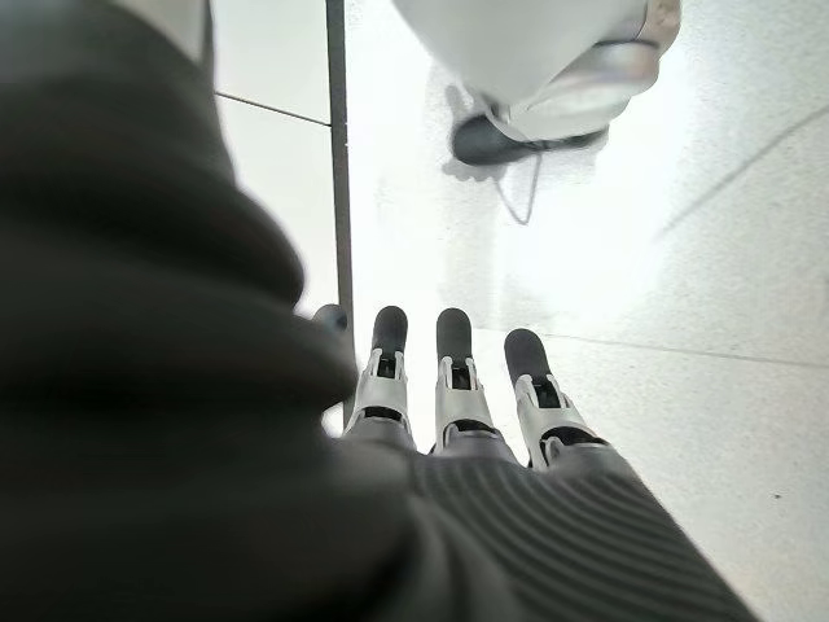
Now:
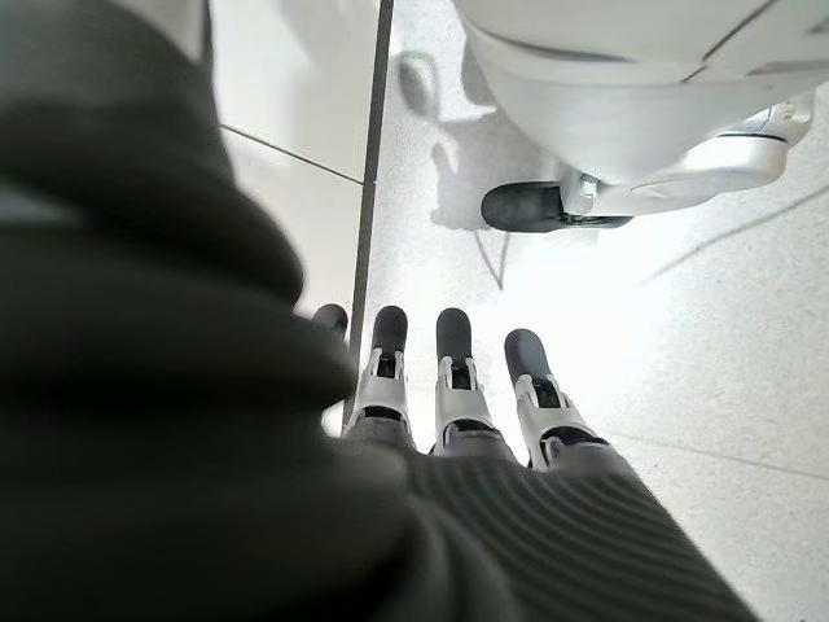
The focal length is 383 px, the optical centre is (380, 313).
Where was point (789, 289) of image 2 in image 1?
[756, 183]
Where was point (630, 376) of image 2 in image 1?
[603, 286]
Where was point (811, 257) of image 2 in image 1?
[777, 148]
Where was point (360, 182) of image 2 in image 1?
[327, 123]
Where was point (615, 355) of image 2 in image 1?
[589, 267]
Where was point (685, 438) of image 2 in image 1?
[658, 338]
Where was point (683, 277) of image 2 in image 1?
[651, 183]
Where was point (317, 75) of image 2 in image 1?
[266, 18]
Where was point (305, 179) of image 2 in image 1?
[268, 125]
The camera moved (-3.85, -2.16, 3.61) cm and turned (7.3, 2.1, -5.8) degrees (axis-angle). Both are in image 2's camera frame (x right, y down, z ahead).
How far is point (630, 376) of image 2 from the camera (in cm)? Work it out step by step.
Match in image 1: (603, 286)
Lens distortion: small
Corrected for the turn = (603, 286) rotated by (-7.3, -2.1, 5.8) degrees = (584, 356)
Parallax in x = 584 - 630 = -46 px
Pixels from centre = 584 - 380 = 204 px
Depth = (focal length × move right - pixels from centre × move ahead) / parallax = (383 × (-3.85) - 204 × 3.61) / (-46) = (-1474.55 - 736.44) / (-46) = -2210.99 / (-46) = 48.1 cm
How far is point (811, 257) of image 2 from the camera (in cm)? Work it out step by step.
Match in image 1: (777, 148)
Lens distortion: too large to triangulate
Depth by eye ≈ 41.6 cm
